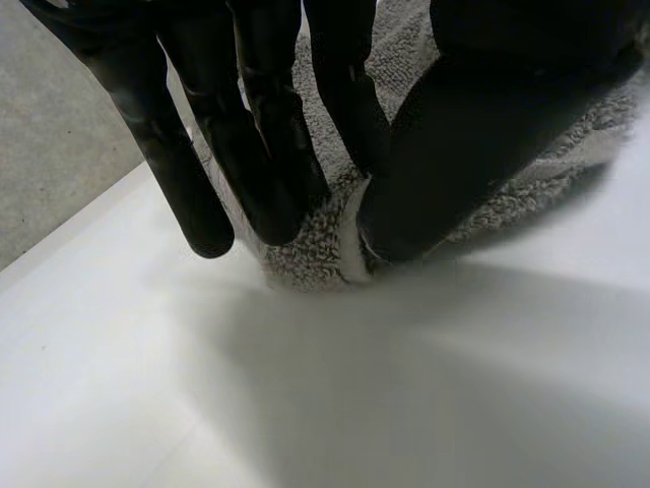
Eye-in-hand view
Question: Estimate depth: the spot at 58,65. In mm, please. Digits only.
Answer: 528

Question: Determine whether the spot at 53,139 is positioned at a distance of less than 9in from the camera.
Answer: No

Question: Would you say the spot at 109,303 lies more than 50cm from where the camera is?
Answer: No

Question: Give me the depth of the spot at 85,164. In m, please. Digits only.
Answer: 0.56

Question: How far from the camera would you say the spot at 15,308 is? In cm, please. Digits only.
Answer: 39

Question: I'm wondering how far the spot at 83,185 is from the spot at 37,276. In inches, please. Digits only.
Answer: 7

